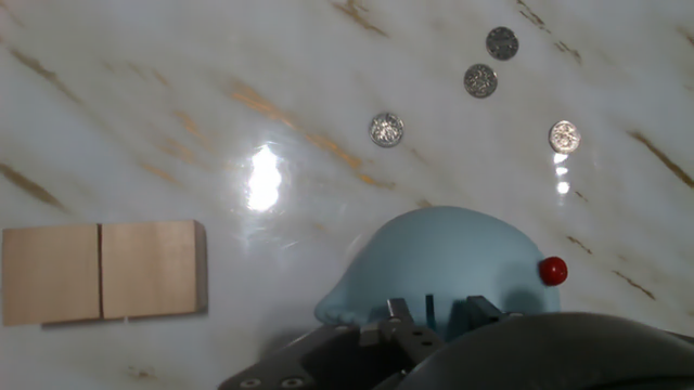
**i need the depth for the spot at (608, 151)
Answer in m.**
About 0.371 m.

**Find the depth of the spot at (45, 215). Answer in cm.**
Its depth is about 30.2 cm.

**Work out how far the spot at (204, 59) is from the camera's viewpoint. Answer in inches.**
I'd say 12.9 in.

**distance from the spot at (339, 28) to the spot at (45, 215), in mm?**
Roughly 225 mm in a straight line.

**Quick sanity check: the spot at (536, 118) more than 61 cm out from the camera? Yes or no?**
no

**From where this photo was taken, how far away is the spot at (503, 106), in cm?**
Looks like 36.0 cm.

